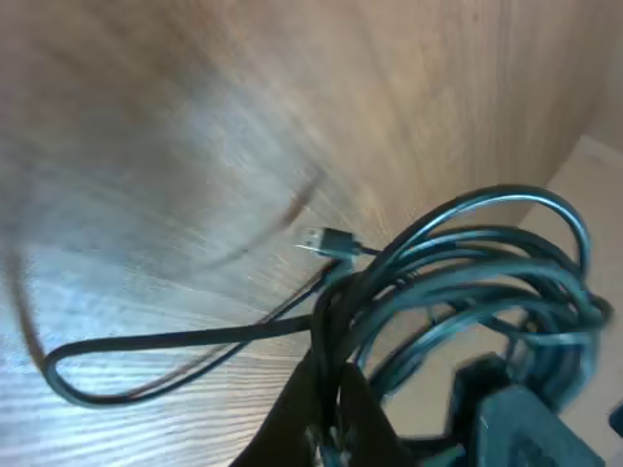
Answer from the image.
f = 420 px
1. What depth would a depth sensor at the camera report for point (596, 203)? Report lengths in centimetres. Answer in JSON.
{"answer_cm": 70.2}
2. Tell me: point (608, 132) or the small flat plug at pixel (323, 243), which is nearer the camera? Answer in JSON.
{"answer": "small flat plug at pixel (323, 243)"}
3. From where the camera is, is point (110, 244) the more distant one compared to point (7, 118)? Answer in JSON.
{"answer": true}
